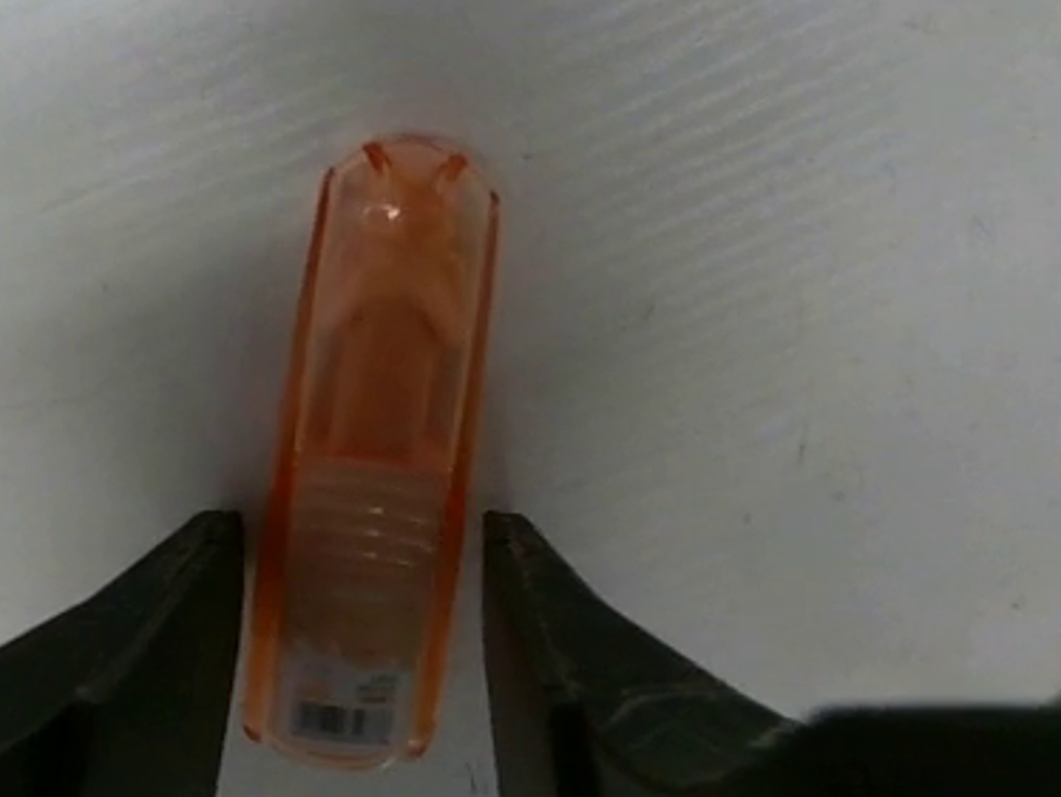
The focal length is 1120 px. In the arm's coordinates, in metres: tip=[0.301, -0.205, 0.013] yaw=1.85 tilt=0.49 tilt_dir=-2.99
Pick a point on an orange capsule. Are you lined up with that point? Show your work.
Orange capsule: at (373, 458)
Where the gripper would land: (358, 536)
Gap right in the image ≈ 0.002 m
Gap up in the image ≈ 0.016 m
Image right, in the arm's axes = (cos(yaw), sin(yaw)) = (cos(1.85), sin(1.85)) = (-0.276, 0.961)
Image up, in the arm's axes = (-sin(yaw), cos(yaw)) = (-0.961, -0.276)
Move = gap right · image right + gap up · image up = 0.002 · (-0.276, 0.961) + 0.016 · (-0.961, -0.276) = (-0.016, -0.002) m
Goal = tip + move = (0.301, -0.205) + (-0.016, -0.002) = (0.285, -0.207) m
Length of the move = √((-0.016)² + (-0.002)²) = 0.016 m
Lined up (within 0.02 m)? 0.016 < 0.02, so yes
